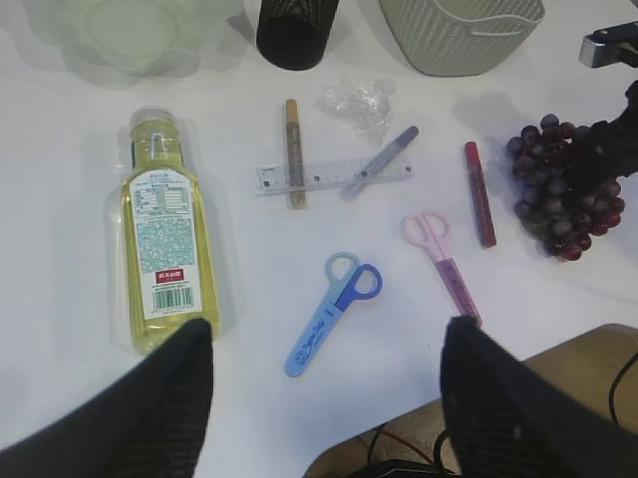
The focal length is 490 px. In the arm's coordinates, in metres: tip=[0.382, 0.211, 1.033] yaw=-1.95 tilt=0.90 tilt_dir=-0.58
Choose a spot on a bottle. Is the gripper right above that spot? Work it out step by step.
Bottle: pixel (169, 266)
Spot straight below the gripper: (228, 447)
Gap right in the picture ≈ -0.057 m
Gap up in the picture ≈ 0.109 m
Picture right, in the arm's axes = (cos(yaw), sin(yaw)) = (cos(-1.95), sin(-1.95)) = (-0.370, -0.929)
Picture up, in the arm's axes = (-sin(yaw), cos(yaw)) = (0.929, -0.370)
Move = gap right × picture right + gap up × picture up = -0.057 × (-0.370, -0.929) + 0.109 × (0.929, -0.370) = (0.122, 0.013) m
Target = tip + move = (0.382, 0.211) + (0.122, 0.013) = (0.504, 0.224) m
Length of the move = √(0.122² + 0.013²) = 0.123 m
Lined up (within 0.02 m)? 0.123 ≥ 0.02, so no
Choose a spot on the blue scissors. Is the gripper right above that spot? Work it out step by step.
Blue scissors: pixel (342, 293)
Spot straight below the gripper: (228, 447)
Gap right in the picture ≈ 0.084 m
Gap up in the picture ≈ 0.123 m
Picture right, in the arm's axes = (cos(yaw), sin(yaw)) = (cos(-1.95), sin(-1.95)) = (-0.370, -0.929)
Picture up, in the arm's axes = (-sin(yaw), cos(yaw)) = (0.929, -0.370)
Move = gap right × picture right + gap up × picture up = 0.084 × (-0.370, -0.929) + 0.123 × (0.929, -0.370) = (0.083, -0.124) m
Target = tip + move = (0.382, 0.211) + (0.083, -0.124) = (0.465, 0.087) m
Length of the move = √(0.083² + (-0.124)²) = 0.149 m
Lined up (within 0.02 m)? 0.149 ≥ 0.02, so no
